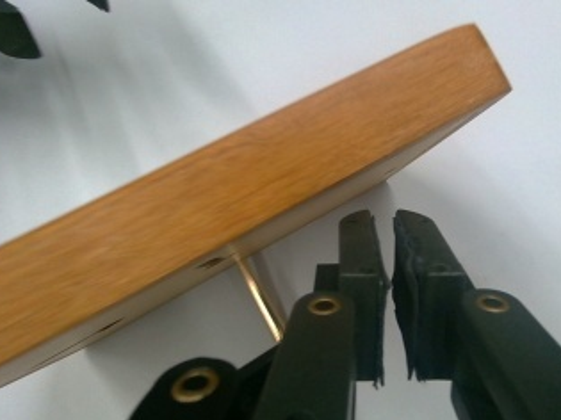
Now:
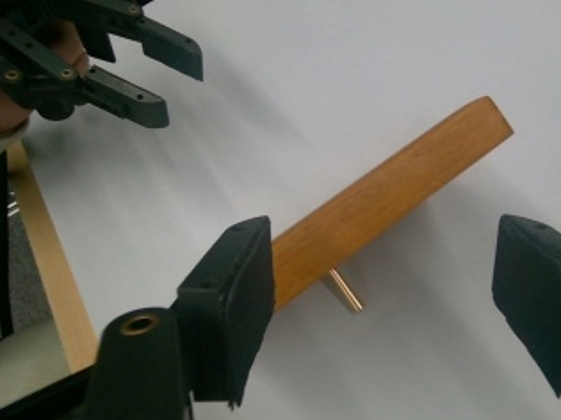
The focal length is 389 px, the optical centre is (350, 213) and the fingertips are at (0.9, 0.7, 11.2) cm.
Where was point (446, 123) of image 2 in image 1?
[398, 57]
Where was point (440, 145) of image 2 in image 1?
[383, 89]
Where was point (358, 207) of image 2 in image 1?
[217, 173]
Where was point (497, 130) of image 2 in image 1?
[484, 80]
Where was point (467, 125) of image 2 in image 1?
[433, 63]
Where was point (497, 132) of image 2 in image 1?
[484, 83]
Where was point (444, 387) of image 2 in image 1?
out of view
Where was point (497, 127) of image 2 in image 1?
[485, 74]
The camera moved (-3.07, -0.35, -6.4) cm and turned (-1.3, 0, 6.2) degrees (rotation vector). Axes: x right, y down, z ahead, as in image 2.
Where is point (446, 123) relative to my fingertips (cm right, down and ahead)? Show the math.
In image 1: (398, 57)
Lens distortion: small
Corrected for the turn = (398, 57) rotated by (1.3, 0, -6.2) degrees = (381, 42)
Shift in y = 42 - 123 = -81 px
Pixels from centre = 42 - 213 = -171 px
Depth = (focal length * move down - pixels from centre * move ahead) / shift = (389 * (-0.35) - (-171) * (-6.4)) / (-81) = (-136.15 - 1094.4) / (-81) = -1230.55 / (-81) = 15.2 cm
Right of the camera = (x - centre x) * depth / focal length = (446 - 350) * 15.2 / 389 = 3.8 cm
Down from the camera = (y - centre y) * depth / focal length = (123 - 213) * 15.2 / 389 = -3.5 cm
Offset = (right, down, depth) - fingertips = (3.8, -3.5, 15.2) - (0.9, 0.7, 11.2) = (2.9, -4.2, 4.0) cm
Is that point where the fingertips would close? no
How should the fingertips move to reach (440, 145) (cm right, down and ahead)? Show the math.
In image 1: (383, 89)
Lens distortion: small
Corrected for the turn = (383, 89) rotated by (1.3, 0, -6.2) degrees = (369, 76)
Shift in x = 369 - 440 = -71 px
Pixels from centre = 369 - 350 = 19 px
Depth = (focal length * move right - pixels from centre * move ahead) / shift = (389 * (-3.07) - 19 * (-6.4)) / (-71) = (-1194.23 - (-121.6)) / (-71) = -1072.63 / (-71) = 15.1 cm
Right of the camera = (x - centre x) * depth / focal length = (440 - 350) * 15.1 / 389 = 3.5 cm
Down from the camera = (y - centre y) * depth / focal length = (145 - 213) * 15.1 / 389 = -2.6 cm
Offset = (right, down, depth) - fingertips = (3.5, -2.6, 15.1) - (0.9, 0.7, 11.2) = (2.6, -3.3, 3.9) cm
Is that point where the fingertips would close? no
